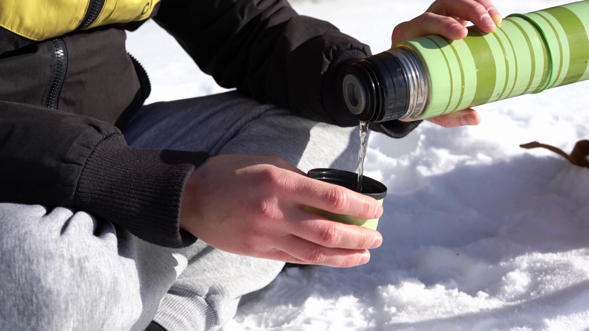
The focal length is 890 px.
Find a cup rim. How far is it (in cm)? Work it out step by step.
Position in the image: (349, 181)
Opposite edges: (309, 170), (386, 191)
Apparent size = sqrt((386 - 309)^2 + (191 - 170)^2) = 80 px
Actual size ≈ 7.0 cm
Depth = focal length * actual size / apparent size = 890 * 7.0 / 80 = 77.9 cm
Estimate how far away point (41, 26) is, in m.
0.84
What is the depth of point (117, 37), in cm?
96.4
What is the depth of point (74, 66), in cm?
89.5
